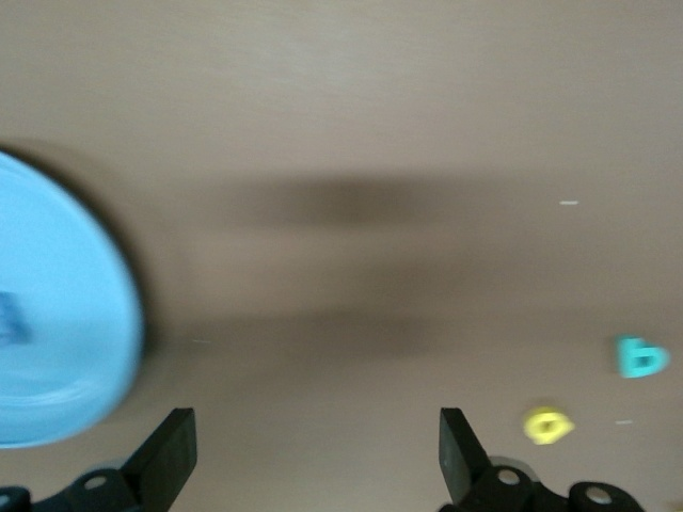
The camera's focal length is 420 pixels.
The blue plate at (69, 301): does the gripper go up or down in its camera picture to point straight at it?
Up
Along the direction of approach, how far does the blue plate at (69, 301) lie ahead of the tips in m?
Approximately 0.093 m
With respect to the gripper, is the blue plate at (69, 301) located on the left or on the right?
Left
